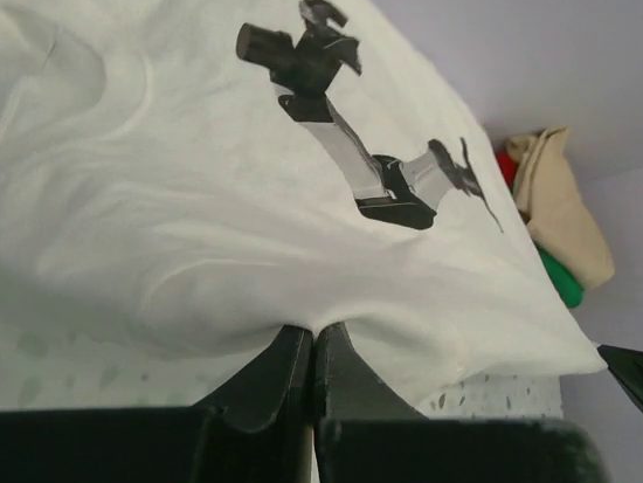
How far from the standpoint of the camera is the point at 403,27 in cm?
50.9

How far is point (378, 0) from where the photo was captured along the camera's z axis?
0.473m

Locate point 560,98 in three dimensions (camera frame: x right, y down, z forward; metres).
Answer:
(0.341, -0.204, 0.630)

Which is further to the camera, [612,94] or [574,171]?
[574,171]

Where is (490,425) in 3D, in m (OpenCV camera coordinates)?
(0.012, 0.013, 0.033)

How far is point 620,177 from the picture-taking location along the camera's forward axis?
84.6 centimetres

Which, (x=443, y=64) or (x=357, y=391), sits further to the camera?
(x=443, y=64)

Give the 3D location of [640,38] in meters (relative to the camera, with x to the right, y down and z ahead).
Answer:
(0.374, -0.239, 0.512)

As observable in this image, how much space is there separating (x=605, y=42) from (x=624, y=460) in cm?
67.1

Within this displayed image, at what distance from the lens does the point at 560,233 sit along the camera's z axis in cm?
67.0

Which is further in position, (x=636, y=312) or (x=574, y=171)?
(x=574, y=171)

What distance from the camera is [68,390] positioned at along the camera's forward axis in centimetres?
28.6

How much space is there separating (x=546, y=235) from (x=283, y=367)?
0.648 metres

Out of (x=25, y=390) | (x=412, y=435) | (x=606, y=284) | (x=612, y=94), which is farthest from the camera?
(x=606, y=284)

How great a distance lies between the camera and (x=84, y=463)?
0.032m

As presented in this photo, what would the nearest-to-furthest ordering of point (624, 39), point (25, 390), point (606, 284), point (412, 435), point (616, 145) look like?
point (412, 435), point (25, 390), point (624, 39), point (616, 145), point (606, 284)

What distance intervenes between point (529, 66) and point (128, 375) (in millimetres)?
565

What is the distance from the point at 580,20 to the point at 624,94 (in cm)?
19.1

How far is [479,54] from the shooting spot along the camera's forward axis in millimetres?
547

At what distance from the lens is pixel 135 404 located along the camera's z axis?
1.002ft

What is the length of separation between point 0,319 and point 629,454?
0.906m

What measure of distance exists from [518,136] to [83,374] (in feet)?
2.264

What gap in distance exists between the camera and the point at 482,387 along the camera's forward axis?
2.008ft
